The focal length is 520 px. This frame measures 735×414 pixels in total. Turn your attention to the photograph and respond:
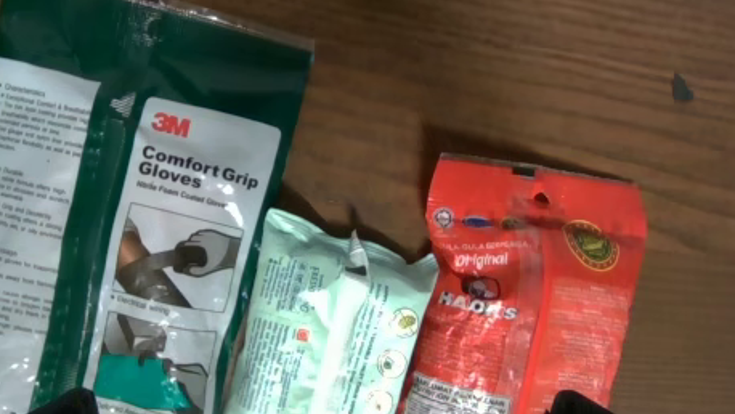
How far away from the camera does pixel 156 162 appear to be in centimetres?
21.7

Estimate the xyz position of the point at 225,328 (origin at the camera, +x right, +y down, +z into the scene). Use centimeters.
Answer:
(-6.3, 5.4, 22.4)

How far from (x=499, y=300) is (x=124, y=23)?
205mm

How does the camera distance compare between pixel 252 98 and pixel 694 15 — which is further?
pixel 694 15

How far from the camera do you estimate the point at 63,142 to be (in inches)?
8.38

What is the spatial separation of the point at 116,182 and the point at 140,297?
50 millimetres

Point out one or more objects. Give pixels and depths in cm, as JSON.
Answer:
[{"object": "packets", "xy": [320, 366], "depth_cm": 22.3}]

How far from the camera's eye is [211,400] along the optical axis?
221 mm

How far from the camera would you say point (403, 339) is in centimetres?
22.7

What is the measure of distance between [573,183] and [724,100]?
10.4 cm

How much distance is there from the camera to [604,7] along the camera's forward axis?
0.278m

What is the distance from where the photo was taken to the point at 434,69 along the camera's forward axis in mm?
259

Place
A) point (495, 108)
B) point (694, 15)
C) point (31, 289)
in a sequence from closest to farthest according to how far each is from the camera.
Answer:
point (31, 289) → point (495, 108) → point (694, 15)

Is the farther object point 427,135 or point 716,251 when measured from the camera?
point 716,251

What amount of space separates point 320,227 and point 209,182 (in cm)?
5.6

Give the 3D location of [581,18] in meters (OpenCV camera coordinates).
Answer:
(0.106, -0.094, 0.275)

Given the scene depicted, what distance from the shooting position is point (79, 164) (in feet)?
0.696

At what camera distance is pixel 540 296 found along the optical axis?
0.748 feet
